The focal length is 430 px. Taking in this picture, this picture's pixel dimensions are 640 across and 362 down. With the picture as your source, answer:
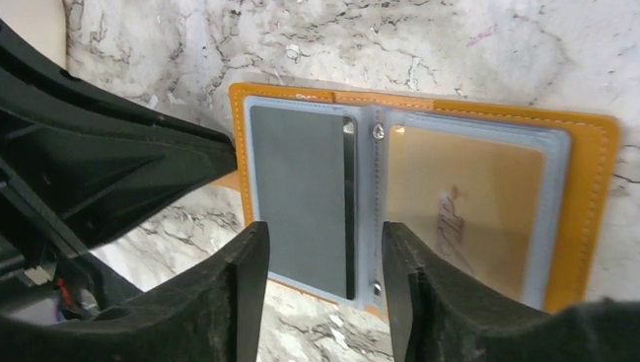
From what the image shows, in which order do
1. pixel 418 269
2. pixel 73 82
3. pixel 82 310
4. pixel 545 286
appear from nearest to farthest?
pixel 418 269 < pixel 545 286 < pixel 73 82 < pixel 82 310

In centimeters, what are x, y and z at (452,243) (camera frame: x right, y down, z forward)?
(5.1, 2.4, 16.1)

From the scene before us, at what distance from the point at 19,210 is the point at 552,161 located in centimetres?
20.3

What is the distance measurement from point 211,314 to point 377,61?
0.12 meters

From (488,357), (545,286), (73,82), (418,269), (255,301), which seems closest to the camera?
(488,357)

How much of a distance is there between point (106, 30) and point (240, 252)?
0.23 m

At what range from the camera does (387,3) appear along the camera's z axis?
0.503 feet

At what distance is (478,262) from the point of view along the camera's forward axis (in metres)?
0.16

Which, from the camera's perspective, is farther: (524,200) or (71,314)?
(71,314)

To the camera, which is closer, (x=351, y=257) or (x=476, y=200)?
(x=476, y=200)

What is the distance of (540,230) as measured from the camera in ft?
0.45

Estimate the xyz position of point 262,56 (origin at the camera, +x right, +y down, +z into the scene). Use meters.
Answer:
(-0.026, -0.058, 0.200)

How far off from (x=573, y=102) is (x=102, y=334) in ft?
0.44

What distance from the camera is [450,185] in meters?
0.15

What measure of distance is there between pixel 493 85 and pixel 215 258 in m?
0.10

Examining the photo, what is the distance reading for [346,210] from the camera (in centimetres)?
18.3

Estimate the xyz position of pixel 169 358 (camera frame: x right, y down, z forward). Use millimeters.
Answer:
(-22, 26, 63)

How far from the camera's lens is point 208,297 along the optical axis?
0.276ft

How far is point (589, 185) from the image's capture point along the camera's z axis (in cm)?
12.7

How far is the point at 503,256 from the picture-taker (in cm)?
14.9

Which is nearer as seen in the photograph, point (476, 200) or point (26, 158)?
point (476, 200)

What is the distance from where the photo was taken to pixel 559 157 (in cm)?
12.7

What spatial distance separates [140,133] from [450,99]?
0.434 ft
